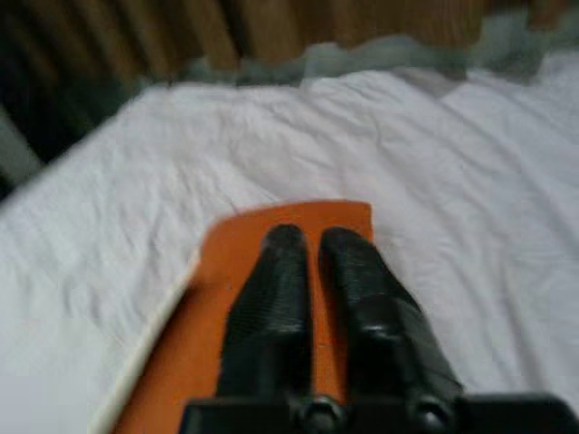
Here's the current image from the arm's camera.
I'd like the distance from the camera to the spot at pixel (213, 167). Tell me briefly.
Estimated at 70.0 cm.
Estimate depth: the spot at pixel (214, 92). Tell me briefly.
92.6 cm, roughly.
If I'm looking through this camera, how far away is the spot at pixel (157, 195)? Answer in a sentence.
The spot at pixel (157, 195) sits about 67.1 cm away.
